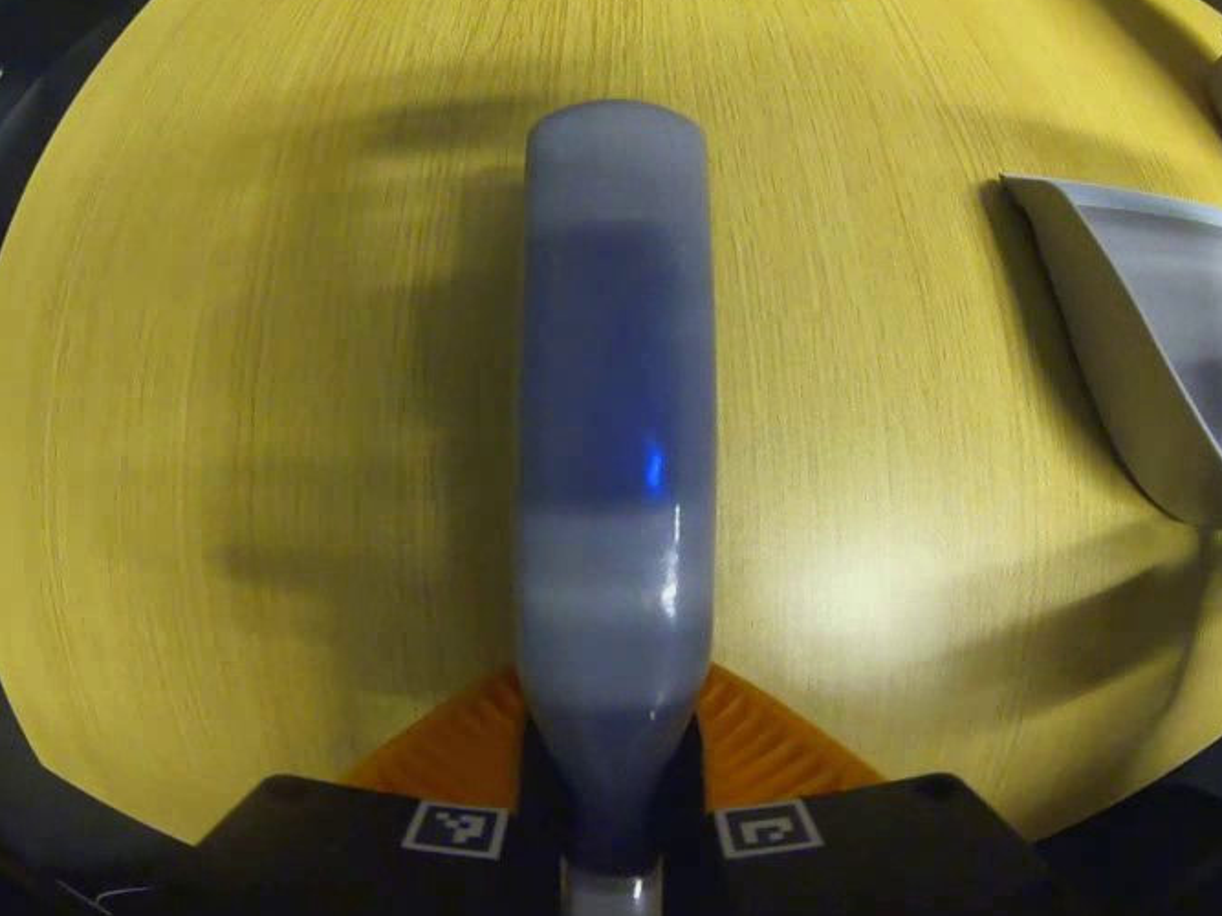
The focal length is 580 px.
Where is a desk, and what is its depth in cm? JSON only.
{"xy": [264, 330], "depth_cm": 15.3}
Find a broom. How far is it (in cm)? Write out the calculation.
Location: (614, 418)
Edge pixels: (515, 571), (713, 571)
Apparent size = 713 − 515 = 198 px
Actual size ≈ 3.4 cm
Distance from the camera = focal length × actual size / apparent size = 580 × 3.4 / 198 = 10.0 cm
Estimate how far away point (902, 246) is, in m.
0.155
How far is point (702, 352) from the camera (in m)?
0.103
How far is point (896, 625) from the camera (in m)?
0.139
